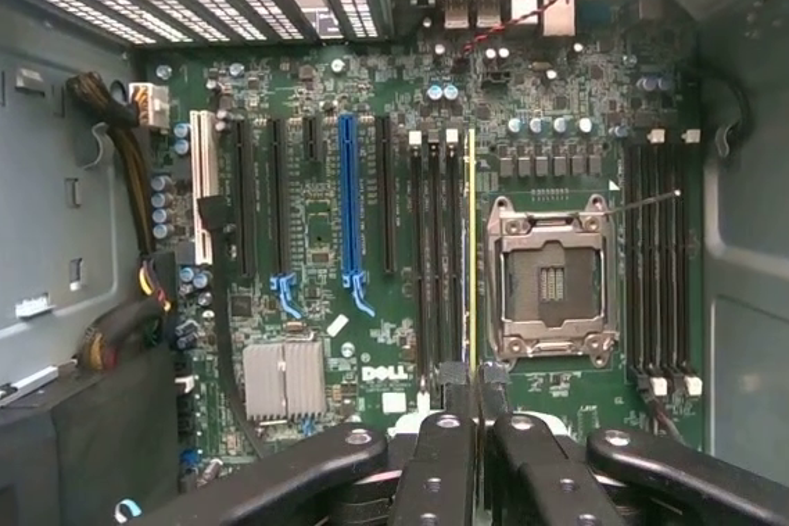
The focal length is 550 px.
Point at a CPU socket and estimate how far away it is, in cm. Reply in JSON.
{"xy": [549, 275], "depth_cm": 32.0}
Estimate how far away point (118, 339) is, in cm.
25.1
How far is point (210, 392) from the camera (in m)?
0.320
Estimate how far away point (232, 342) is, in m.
0.319
